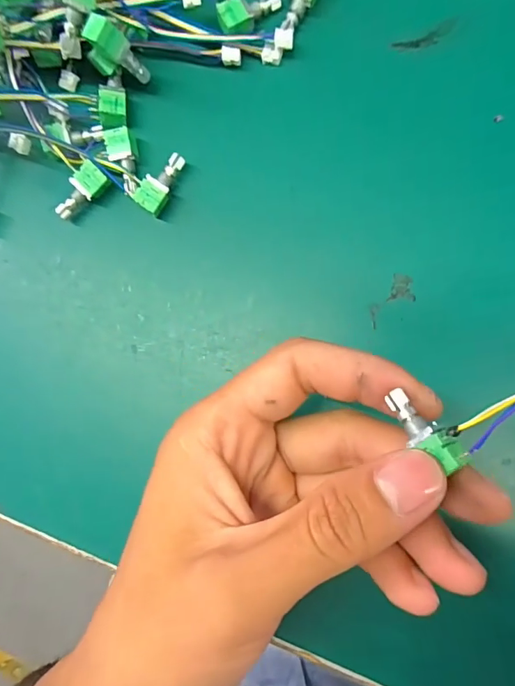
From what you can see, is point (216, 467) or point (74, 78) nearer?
point (216, 467)

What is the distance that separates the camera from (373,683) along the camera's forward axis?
0.176 metres

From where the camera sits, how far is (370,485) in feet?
0.386

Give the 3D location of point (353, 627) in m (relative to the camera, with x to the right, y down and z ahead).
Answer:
(0.042, 0.126, 0.185)

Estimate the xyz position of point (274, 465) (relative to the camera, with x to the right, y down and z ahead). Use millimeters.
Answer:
(6, 43, 154)

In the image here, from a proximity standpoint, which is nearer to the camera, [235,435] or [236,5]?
[235,435]

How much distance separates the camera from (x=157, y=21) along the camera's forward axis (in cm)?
21.6

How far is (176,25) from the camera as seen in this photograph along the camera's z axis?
21.8 centimetres

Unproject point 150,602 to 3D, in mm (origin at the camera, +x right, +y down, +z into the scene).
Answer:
(-30, 73, 123)

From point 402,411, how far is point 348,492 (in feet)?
0.098

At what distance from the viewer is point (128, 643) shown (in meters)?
0.121

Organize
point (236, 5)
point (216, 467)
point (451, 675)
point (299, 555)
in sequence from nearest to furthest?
point (299, 555) → point (216, 467) → point (451, 675) → point (236, 5)

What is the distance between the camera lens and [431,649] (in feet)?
0.587

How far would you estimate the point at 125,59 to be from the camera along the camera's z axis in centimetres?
20.8

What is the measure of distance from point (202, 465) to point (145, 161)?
154 millimetres

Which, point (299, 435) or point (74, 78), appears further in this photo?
point (74, 78)

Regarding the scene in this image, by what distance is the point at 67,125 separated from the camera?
22.3cm

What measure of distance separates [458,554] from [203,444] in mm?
80

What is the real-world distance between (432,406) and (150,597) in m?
0.098

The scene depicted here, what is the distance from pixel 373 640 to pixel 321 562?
10.6cm

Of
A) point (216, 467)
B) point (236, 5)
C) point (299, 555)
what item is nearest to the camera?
point (299, 555)

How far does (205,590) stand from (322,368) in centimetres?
7.3

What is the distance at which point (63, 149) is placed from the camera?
0.217 metres
